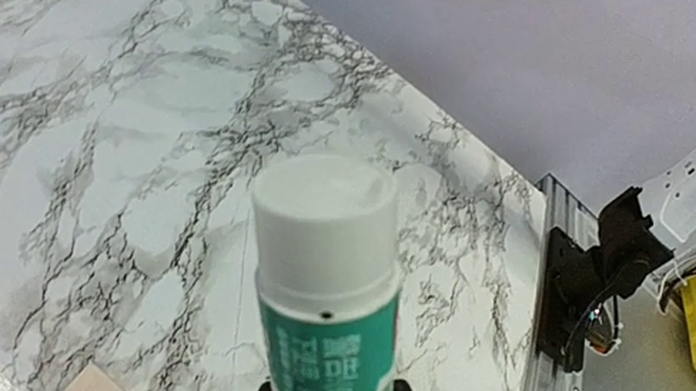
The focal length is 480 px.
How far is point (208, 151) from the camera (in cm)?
39.0
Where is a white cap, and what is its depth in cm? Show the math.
Pixel: (325, 287)
Endpoints: (323, 155), (328, 319)
Apparent size = sqrt((328 - 323)^2 + (319 - 155)^2) = 164 px
Real size ≈ 1.9 cm
Distance from the camera = focal length * real size / apparent size = 480 * 1.9 / 164 = 5.6 cm
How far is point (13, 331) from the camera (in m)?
0.227
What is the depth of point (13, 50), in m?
0.346
